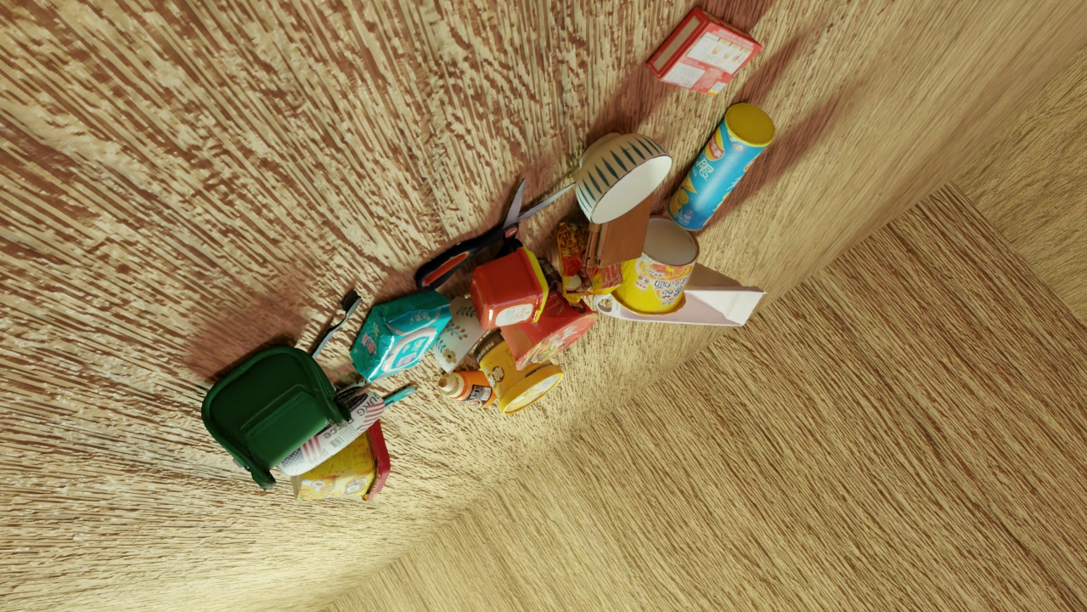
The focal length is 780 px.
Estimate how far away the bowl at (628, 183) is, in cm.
89.7
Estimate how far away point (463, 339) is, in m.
0.99
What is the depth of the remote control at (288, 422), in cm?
99.0
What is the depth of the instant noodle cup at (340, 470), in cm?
113.0
